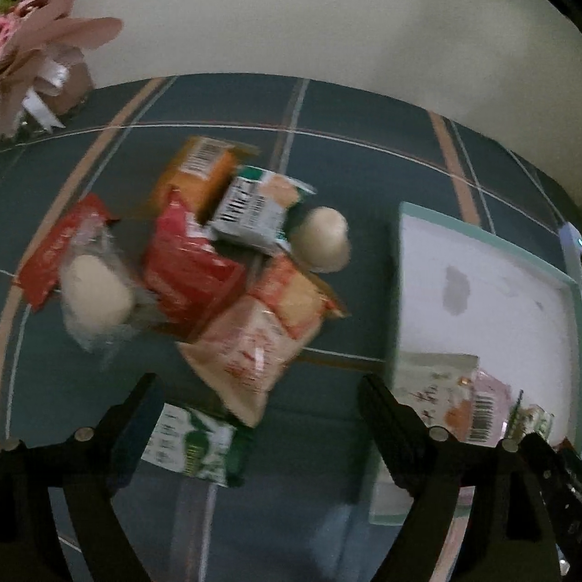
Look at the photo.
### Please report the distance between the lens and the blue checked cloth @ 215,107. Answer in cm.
28.0 cm

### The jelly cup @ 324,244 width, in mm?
43 mm

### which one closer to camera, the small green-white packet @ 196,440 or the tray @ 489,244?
the small green-white packet

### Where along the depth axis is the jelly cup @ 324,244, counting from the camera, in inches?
7.3 in

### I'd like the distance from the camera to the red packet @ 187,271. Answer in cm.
15.7 cm

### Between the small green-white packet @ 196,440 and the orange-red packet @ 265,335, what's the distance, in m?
0.074 m

